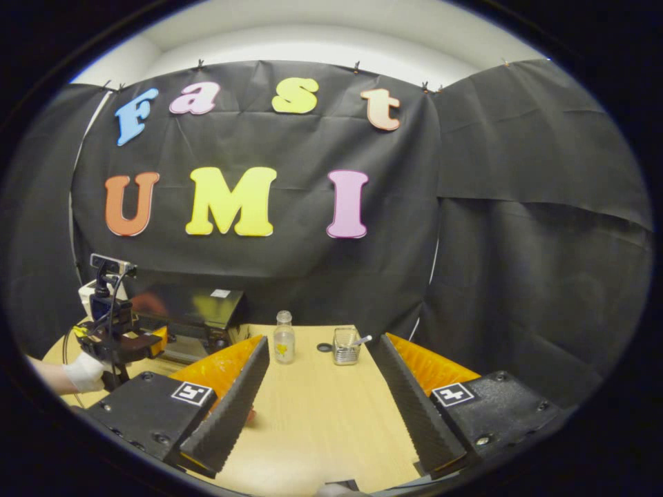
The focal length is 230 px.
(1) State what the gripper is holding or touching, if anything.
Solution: The gripper's jaws are open and it isn't holding anything.
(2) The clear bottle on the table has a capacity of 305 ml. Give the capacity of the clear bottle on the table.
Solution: 305 ml
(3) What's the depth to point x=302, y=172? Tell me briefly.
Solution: Somewhere near 828 millimetres.
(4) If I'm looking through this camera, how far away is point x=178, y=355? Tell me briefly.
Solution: Roughly 440 millimetres.
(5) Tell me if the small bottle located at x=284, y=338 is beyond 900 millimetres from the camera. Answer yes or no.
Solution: no
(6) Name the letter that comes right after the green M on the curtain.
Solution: The M is yellow rather than green, and the letter after it is a purple I.
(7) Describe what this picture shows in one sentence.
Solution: A fisheye view from a gripper shows its two open jaws over a light wooden table with a few small items, a second device at the left, and colourful letters on a black curtain behind.
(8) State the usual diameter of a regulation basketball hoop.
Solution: About 46 cm (18 inches)
